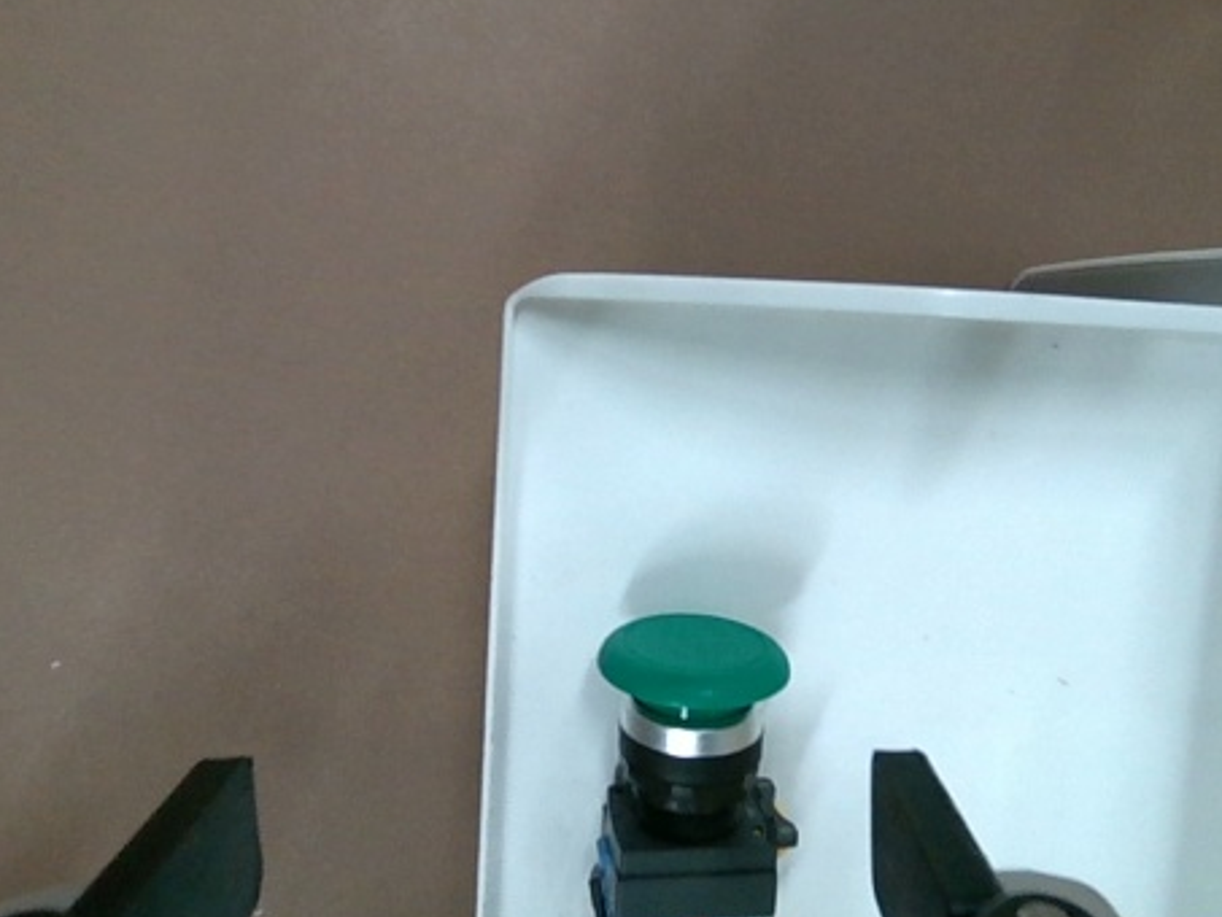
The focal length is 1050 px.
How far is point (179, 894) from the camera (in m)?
0.124
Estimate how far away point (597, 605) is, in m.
0.256
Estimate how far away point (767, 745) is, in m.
0.263
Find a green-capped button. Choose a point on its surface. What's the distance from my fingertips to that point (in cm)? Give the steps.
Where the fingertips would meet: at (563, 772), depth ≈ 16.4 cm
Green-capped button: at (694, 670), depth ≈ 22.7 cm
Forward = object depth − fingertip depth = 22.7 − 16.4 = 6.3 cm
Right of the fingertips ≈ 2.4 cm
Down from the fingertips ≈ 0.1 cm
Total distance = √(forward² + right² + down²) = √(6.3² + 2.4² + 0.1²) = 6.7 cm
